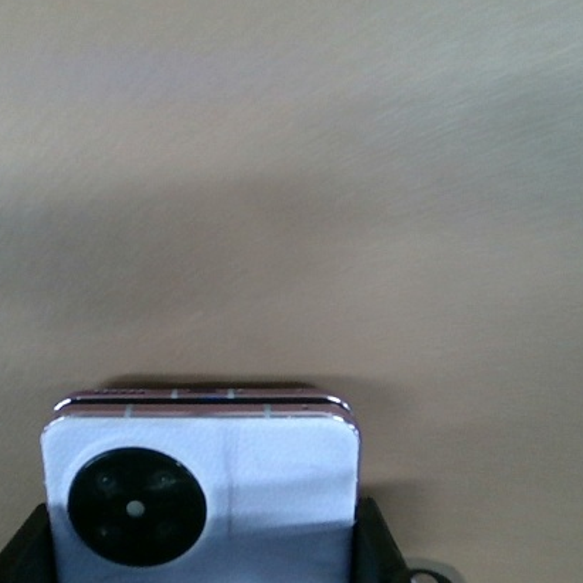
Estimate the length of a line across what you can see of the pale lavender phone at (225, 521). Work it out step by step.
Real span ~ 7.3 cm
Opposite edges: (51, 521), (352, 521)
Apparent span = 352 - 51 = 301 px
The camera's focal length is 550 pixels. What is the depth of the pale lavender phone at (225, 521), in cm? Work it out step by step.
Depth = focal length * real span / apparent span = 550 * 7.3 / 301 = 13.3 cm
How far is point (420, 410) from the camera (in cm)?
14.6
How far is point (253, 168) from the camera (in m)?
0.13
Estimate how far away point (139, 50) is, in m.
0.13
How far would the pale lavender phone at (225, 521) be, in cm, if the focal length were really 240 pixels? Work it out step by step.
Depth = focal length * real span / apparent span = 240 * 7.3 / 301 = 5.8 cm
